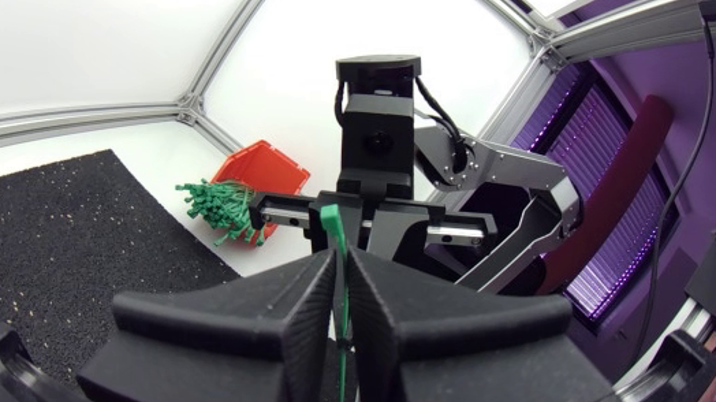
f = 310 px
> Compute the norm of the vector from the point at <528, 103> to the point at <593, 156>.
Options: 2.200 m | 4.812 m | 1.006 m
2.200 m
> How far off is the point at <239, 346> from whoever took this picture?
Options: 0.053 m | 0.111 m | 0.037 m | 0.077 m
0.037 m
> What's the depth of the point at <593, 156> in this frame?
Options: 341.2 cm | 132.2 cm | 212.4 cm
212.4 cm
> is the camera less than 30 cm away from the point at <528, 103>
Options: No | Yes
No
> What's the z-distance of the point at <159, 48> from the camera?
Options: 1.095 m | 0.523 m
0.523 m
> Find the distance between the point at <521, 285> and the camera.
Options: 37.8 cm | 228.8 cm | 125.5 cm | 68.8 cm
125.5 cm
